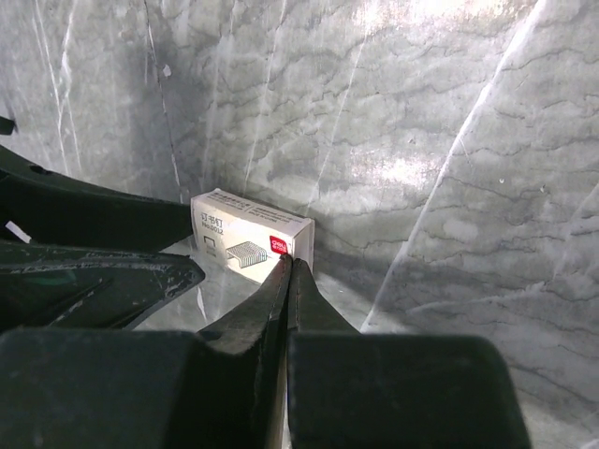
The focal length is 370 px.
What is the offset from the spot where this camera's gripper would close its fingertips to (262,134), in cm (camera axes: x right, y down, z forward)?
(-1.3, -5.5, 0.2)

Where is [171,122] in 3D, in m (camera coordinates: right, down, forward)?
(-0.069, -0.052, 0.189)

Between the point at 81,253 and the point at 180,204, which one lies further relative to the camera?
the point at 180,204

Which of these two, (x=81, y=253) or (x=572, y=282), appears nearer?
(x=572, y=282)

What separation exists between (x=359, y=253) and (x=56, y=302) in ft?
0.40

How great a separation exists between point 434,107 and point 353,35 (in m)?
0.03

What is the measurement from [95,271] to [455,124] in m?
0.14

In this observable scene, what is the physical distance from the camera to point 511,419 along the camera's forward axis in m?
0.03

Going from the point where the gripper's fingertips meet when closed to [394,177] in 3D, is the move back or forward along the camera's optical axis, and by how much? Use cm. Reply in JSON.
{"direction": "back", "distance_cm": 2.9}

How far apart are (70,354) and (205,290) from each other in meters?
0.20

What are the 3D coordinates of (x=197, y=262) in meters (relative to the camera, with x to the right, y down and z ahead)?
(-0.065, 0.024, 0.222)

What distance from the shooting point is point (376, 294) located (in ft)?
0.46

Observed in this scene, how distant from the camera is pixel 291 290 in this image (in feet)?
0.36

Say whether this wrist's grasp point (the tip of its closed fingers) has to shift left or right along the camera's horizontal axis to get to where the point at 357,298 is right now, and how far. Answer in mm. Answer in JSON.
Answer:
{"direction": "right", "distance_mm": 26}

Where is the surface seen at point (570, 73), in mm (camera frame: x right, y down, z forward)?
(60, -34, 83)

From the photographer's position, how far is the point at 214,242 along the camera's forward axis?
16.7 cm

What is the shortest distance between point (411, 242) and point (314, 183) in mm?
43

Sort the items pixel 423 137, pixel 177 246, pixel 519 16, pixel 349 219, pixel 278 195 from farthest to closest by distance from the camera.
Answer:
pixel 177 246, pixel 278 195, pixel 349 219, pixel 423 137, pixel 519 16

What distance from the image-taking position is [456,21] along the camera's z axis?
0.307ft

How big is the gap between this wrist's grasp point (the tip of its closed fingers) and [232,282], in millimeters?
68

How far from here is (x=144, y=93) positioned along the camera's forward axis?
196mm

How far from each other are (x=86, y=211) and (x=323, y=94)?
0.423 feet

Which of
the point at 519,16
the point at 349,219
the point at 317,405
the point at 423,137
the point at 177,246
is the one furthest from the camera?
the point at 177,246

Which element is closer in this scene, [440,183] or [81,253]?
[440,183]

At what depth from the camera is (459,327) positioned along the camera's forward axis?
12.3cm

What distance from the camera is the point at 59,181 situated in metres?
0.17

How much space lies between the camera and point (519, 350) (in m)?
0.11
